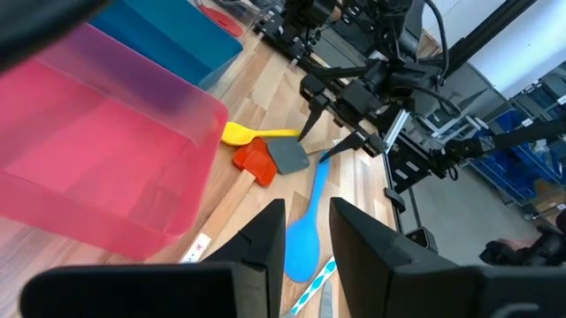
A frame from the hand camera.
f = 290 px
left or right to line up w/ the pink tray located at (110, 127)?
left

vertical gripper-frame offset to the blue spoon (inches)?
down by 6.7 inches

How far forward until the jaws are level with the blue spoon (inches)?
8.6 inches

